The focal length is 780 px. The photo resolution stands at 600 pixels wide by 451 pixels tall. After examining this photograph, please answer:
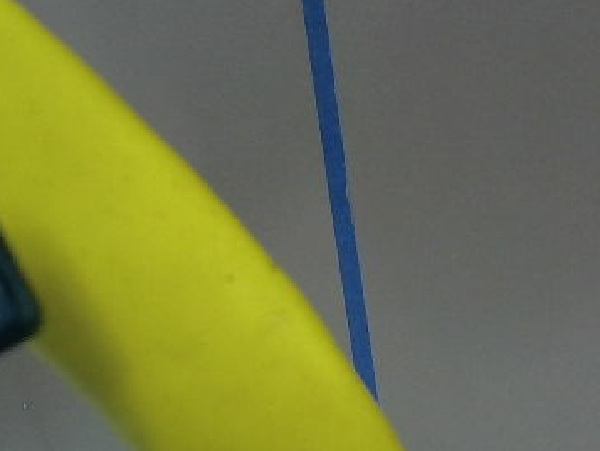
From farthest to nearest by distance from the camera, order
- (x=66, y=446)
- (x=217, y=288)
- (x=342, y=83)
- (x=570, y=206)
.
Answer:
(x=66, y=446) → (x=342, y=83) → (x=570, y=206) → (x=217, y=288)

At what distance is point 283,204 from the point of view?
0.372 m

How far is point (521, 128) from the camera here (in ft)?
1.074

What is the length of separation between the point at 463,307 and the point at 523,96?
95 millimetres

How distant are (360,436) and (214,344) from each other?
2.3 centimetres

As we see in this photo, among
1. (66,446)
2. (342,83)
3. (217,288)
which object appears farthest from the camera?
(66,446)

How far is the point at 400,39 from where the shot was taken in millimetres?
336

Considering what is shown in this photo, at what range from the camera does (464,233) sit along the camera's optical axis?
1.130 ft

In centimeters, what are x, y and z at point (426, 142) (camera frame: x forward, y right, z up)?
(34.2, 5.4, 3.6)

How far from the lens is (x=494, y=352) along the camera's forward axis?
35.2 centimetres

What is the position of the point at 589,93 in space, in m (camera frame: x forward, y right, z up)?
(0.316, 0.114, 0.052)

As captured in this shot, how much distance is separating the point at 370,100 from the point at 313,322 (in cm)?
25.5

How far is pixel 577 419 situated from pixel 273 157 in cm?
18.3

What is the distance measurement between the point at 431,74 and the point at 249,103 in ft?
0.278

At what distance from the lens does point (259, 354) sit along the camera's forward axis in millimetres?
95

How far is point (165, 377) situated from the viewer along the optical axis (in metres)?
0.094

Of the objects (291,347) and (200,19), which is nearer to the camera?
(291,347)

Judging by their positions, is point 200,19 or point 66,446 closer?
point 200,19

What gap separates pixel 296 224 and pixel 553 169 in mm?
118

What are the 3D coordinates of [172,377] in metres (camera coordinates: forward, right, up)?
(0.093, -0.016, -0.019)

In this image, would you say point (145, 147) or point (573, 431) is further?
point (573, 431)

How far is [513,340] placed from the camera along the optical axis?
348 millimetres

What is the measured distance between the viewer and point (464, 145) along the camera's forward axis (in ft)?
1.103
